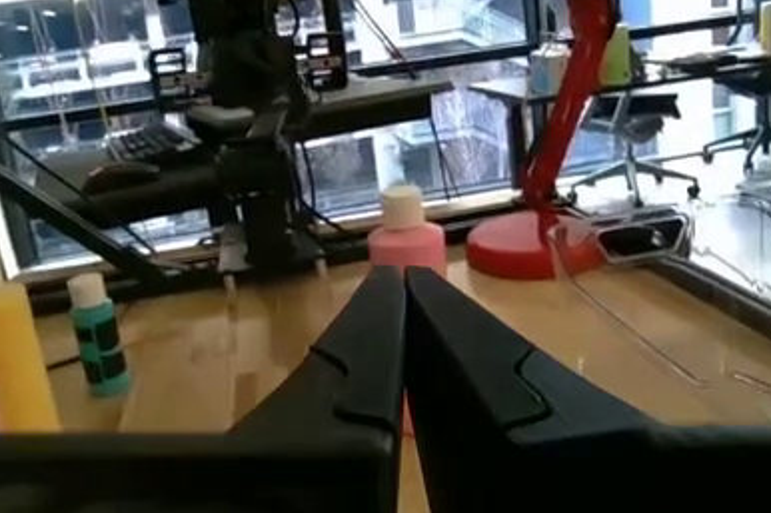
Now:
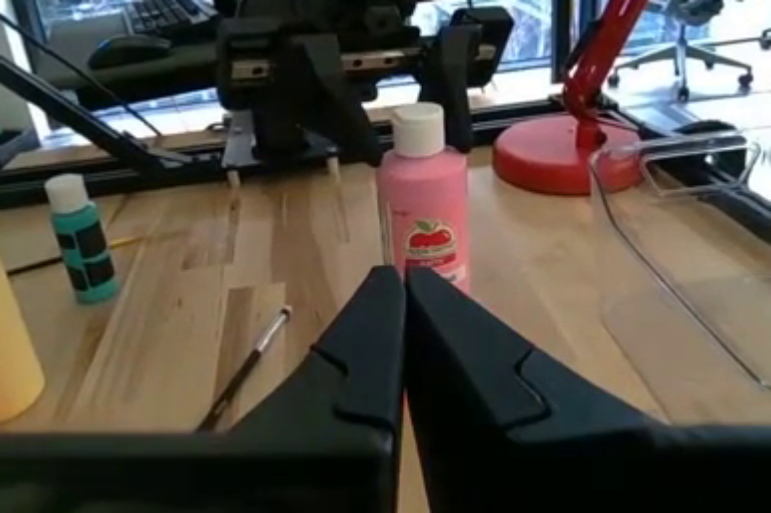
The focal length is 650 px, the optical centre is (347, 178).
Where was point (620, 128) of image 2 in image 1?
[575, 218]
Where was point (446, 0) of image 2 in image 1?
[411, 123]
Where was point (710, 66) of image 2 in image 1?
[659, 180]
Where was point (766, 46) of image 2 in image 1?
[708, 160]
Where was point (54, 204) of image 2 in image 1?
[76, 300]
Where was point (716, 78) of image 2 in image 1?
[666, 191]
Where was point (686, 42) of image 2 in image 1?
[634, 159]
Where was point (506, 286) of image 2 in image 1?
hidden
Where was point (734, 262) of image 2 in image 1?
[685, 322]
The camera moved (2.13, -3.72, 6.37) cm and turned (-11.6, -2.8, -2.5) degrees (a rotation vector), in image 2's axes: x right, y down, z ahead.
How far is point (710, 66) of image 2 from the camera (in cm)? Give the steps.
Match in image 1: (659, 180)
Lens distortion: small
Without the rotation = (659, 180) rotated by (11.6, 2.8, 2.5) degrees = (708, 60)
Shift in y = 60 − 66 = -6 px, too small to triangulate
Depth ≈ 353.3 cm
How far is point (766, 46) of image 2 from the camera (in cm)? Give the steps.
Match in image 1: (708, 160)
Lens distortion: small
Without the rotation = (708, 160) rotated by (11.6, 2.8, 2.5) degrees = (764, 41)
Shift in y = 41 − 46 = -5 px, too small to triangulate
Depth ≈ 351.7 cm
